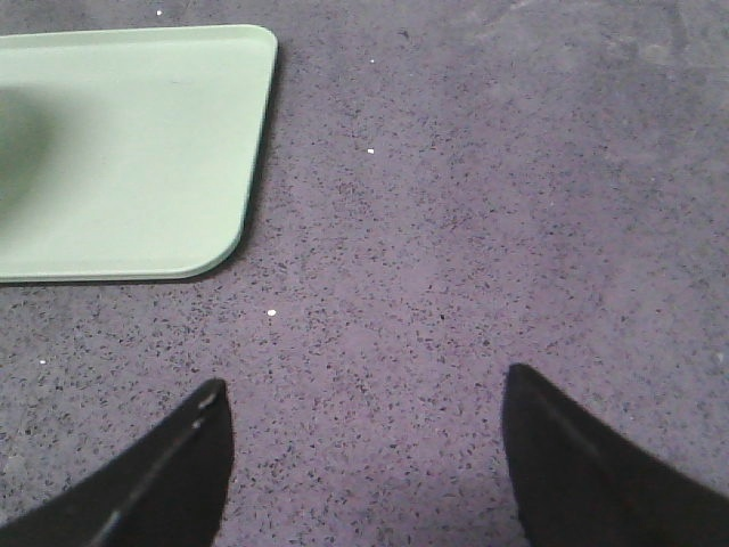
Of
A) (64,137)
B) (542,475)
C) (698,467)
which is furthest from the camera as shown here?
(64,137)

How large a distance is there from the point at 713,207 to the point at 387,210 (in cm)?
19.5

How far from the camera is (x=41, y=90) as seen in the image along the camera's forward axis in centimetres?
45.2

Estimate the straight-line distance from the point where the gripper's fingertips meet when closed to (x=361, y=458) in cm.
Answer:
15.5

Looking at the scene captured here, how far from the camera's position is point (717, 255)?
31.8cm

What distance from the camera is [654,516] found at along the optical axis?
6.4 centimetres

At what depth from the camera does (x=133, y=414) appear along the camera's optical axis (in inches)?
11.05

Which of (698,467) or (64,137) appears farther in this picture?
(64,137)

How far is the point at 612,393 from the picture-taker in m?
0.27

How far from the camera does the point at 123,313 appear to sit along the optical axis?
0.32 meters

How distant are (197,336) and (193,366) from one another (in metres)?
0.02

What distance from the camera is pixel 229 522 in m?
0.25

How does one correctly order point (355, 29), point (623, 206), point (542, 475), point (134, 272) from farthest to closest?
point (355, 29) > point (623, 206) > point (134, 272) > point (542, 475)

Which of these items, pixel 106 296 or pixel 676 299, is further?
pixel 106 296

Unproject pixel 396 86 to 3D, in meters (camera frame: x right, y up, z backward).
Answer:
(0.028, 0.136, -0.439)

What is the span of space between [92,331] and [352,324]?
5.67 inches

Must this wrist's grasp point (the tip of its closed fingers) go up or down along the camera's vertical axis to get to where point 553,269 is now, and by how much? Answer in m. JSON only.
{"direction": "up", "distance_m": 0.027}

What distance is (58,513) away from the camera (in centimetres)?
7.0

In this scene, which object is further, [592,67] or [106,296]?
[592,67]

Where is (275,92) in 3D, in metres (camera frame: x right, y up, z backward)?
(-0.068, 0.132, -0.443)

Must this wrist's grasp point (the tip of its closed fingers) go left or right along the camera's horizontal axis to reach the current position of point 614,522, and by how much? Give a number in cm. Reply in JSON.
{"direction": "right", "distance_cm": 2.8}

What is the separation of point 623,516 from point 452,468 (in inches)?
7.84

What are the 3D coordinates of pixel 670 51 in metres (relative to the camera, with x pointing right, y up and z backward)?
(0.242, 0.163, -0.443)

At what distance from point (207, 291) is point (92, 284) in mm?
70

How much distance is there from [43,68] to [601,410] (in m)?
0.49

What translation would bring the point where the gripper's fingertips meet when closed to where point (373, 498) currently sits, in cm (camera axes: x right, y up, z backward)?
(0.2, -7.3, -13.2)

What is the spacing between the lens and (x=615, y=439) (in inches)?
3.32
